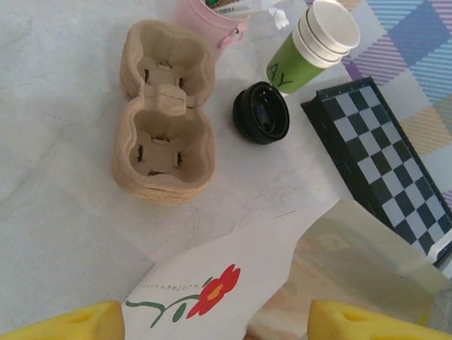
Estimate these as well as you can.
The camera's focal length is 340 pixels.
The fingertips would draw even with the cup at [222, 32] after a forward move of 41 cm.
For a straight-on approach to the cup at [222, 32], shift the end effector 1 cm to the right and 7 cm up.
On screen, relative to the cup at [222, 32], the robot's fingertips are lower.
